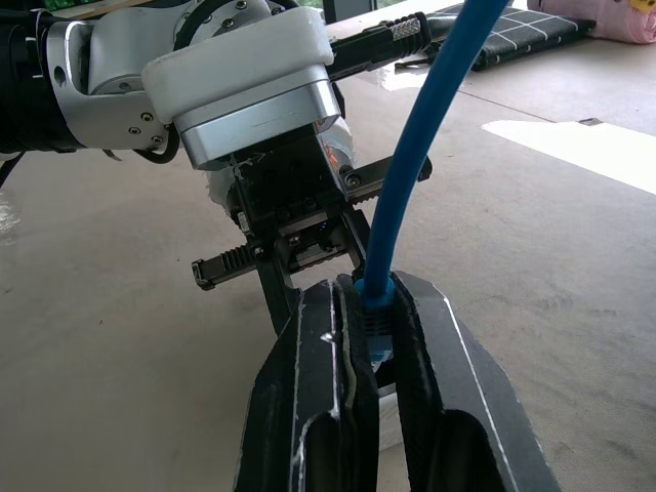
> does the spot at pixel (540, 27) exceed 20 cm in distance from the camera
yes
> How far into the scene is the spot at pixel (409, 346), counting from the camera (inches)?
Looks like 2.7 in.
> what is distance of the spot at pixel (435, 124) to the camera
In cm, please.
Roughly 6.5 cm from the viewpoint.
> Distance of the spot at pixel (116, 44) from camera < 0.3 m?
yes
